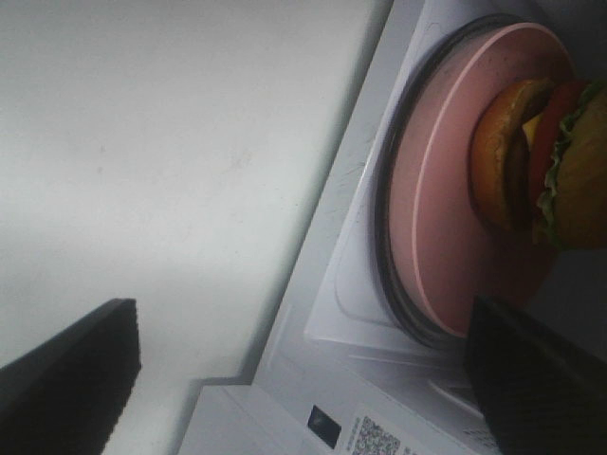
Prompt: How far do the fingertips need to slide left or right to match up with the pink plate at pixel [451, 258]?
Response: 10.6 cm right

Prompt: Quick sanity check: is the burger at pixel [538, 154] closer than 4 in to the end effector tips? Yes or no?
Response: no

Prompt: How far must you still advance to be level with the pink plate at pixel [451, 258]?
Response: 19.0 cm

